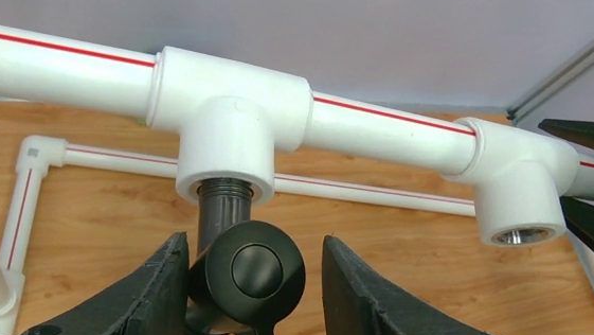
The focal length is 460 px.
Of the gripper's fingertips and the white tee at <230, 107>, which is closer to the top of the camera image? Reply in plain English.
The white tee at <230, 107> is closer to the top edge than the gripper's fingertips.
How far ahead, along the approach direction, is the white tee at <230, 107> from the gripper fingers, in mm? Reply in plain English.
The white tee at <230, 107> lies ahead of the gripper tips, along the gripper axis, by 53mm.
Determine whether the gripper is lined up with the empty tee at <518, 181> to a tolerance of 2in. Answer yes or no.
No
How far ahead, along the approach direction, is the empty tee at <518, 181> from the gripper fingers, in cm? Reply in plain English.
To be level with the empty tee at <518, 181>, the gripper must still advance 5.8cm.
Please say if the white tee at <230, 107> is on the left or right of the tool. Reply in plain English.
Relative to my fingers, the white tee at <230, 107> is on my left.
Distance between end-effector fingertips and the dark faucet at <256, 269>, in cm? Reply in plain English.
From the fingertips, the distance to the dark faucet at <256, 269> comes to 2.7cm.
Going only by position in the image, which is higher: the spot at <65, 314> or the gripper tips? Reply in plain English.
In the image, the gripper tips appear higher than the spot at <65, 314>.
